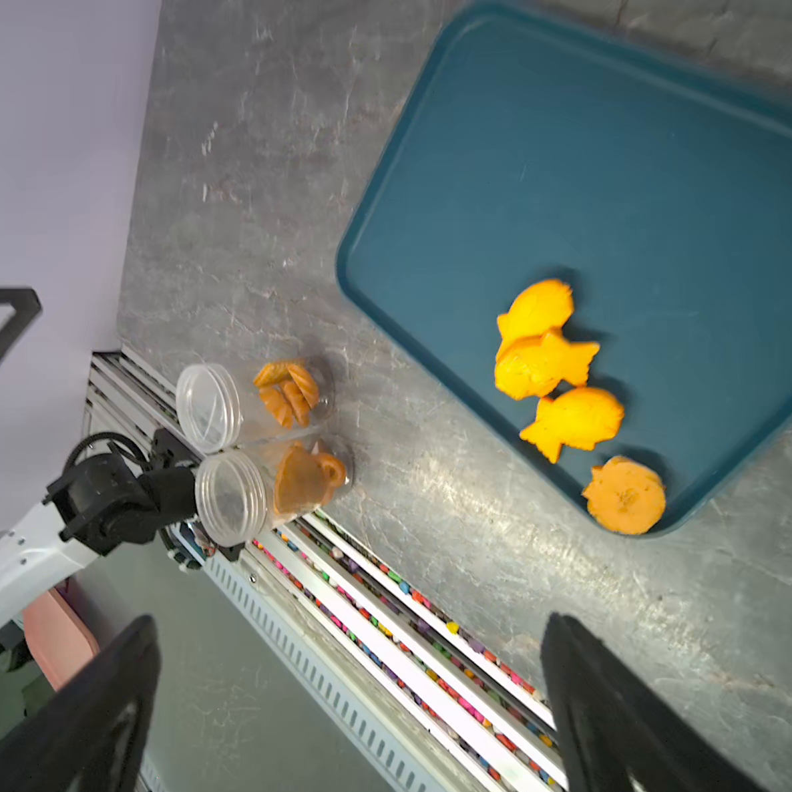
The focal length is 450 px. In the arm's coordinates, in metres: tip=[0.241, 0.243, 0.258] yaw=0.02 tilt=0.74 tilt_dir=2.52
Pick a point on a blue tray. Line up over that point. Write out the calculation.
Blue tray: at (744, 229)
Where the gripper would land: (577, 459)
Gap right in the picture ≈ 0.079 m
Gap up in the picture ≈ 0.125 m
Picture right, in the arm's axes = (cos(yaw), sin(yaw)) = (cos(0.02), sin(0.02)) = (1.000, 0.020)
Picture up, in the arm's axes = (-sin(yaw), cos(yaw)) = (-0.020, 1.000)
Move = gap right · picture right + gap up · picture up = 0.079 · (1.000, 0.020) + 0.125 · (-0.020, 1.000) = (0.076, 0.127) m
New position = tip + move = (0.241, 0.243) + (0.076, 0.127) = (0.317, 0.370) m
Distance to move = √(0.076² + 0.127²) = 0.148 m
Lined up before moving (within 0.02 m)? 0.148 ≥ 0.02, so no
